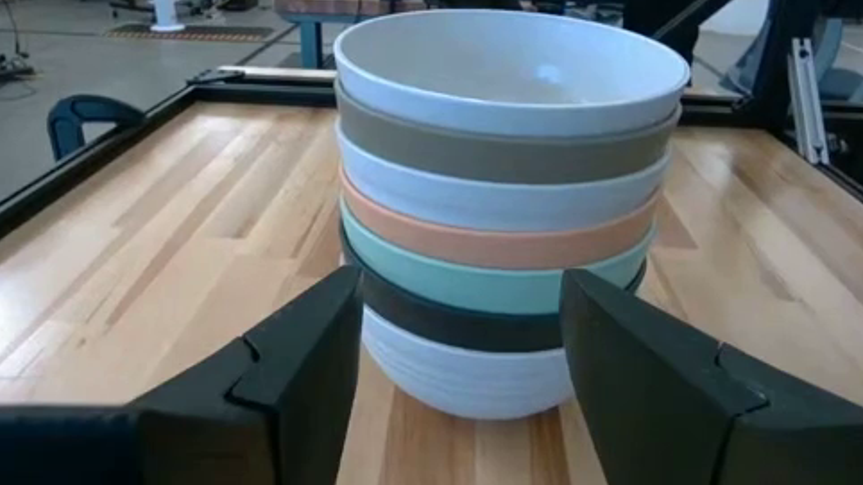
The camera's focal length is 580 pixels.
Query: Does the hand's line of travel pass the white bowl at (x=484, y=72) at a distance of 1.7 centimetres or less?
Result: nope
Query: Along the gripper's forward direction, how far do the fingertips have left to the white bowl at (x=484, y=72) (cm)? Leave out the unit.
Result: 23.0
